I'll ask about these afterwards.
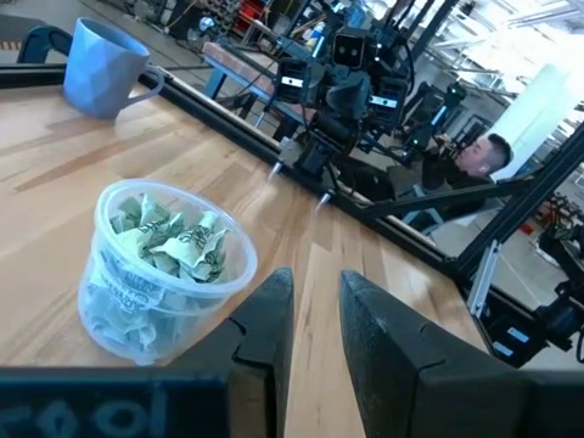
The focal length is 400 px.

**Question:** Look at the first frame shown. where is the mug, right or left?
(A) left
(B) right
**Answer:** A

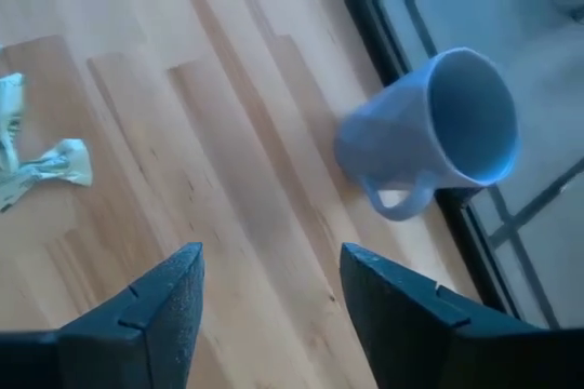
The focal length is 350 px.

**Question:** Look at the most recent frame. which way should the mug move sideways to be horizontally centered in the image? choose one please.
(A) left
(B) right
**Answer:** A

